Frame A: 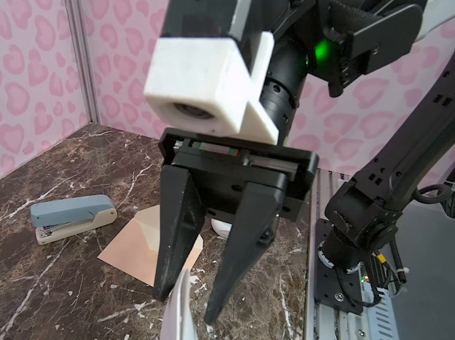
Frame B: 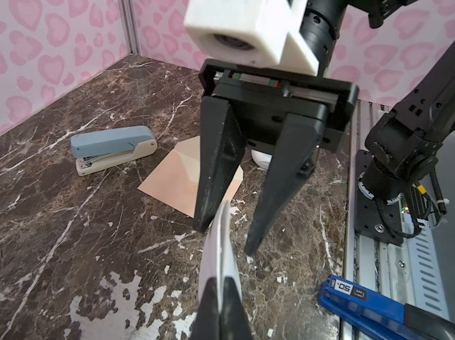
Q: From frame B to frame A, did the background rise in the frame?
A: no
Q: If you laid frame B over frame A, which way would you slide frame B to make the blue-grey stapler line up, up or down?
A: down
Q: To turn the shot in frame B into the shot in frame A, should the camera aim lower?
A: no
